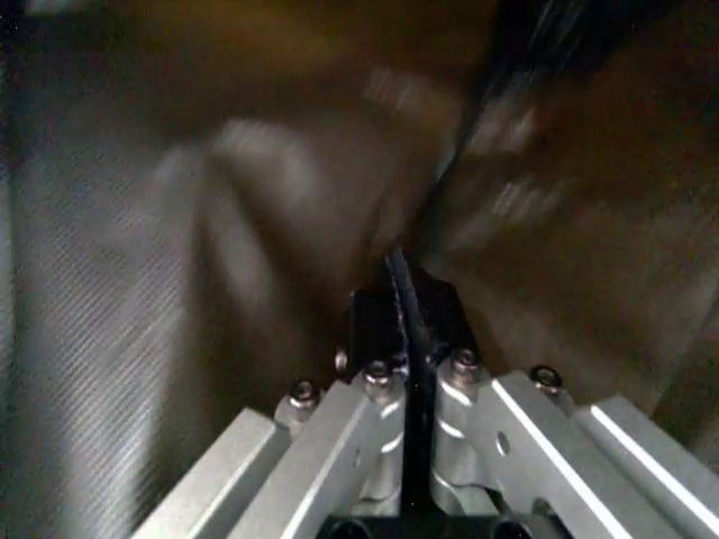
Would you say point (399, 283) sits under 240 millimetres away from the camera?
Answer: yes
